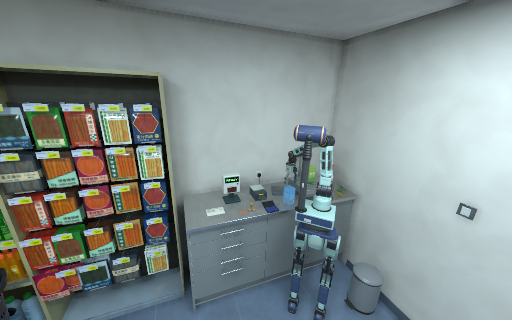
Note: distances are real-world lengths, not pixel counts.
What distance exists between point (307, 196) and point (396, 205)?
2.467 ft

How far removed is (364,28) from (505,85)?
1.057 m

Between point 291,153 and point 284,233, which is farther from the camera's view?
point 284,233

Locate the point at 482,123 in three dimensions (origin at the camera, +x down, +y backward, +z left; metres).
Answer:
(-0.220, -1.200, -1.363)

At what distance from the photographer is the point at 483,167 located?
121.3cm

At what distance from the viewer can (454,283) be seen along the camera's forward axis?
1.397 metres

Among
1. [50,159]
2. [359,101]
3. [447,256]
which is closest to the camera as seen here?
[50,159]

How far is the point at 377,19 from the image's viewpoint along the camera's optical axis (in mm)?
1526

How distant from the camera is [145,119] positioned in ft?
4.535

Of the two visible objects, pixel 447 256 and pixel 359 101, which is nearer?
pixel 447 256

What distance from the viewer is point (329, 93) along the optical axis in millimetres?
2233

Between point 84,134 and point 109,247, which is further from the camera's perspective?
point 109,247

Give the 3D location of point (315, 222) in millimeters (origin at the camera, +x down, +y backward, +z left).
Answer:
(449, -1433, -427)

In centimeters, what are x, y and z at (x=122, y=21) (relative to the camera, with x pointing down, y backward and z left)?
(-98.8, -142.4, 95.3)

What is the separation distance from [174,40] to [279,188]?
164.4 centimetres

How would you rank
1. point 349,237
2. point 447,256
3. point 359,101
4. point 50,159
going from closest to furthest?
point 50,159 < point 447,256 < point 359,101 < point 349,237

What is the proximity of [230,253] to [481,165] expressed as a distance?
1.856 metres

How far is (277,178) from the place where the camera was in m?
2.322

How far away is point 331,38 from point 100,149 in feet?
7.517

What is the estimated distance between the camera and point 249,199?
193.5cm

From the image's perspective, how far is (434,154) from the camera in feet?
4.725

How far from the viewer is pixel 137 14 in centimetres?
144.2

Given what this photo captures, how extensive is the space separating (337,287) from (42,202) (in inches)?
102.22
